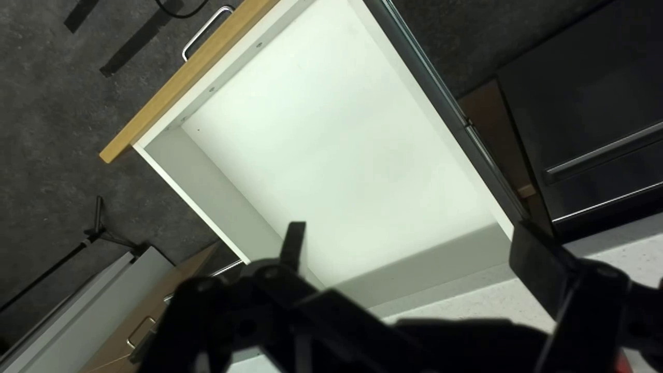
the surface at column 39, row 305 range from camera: 297 centimeters
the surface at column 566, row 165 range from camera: 54 centimeters
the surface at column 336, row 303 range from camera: 9 centimeters
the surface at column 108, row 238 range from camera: 220 centimeters
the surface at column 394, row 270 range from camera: 66 centimeters
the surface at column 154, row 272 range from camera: 222 centimeters
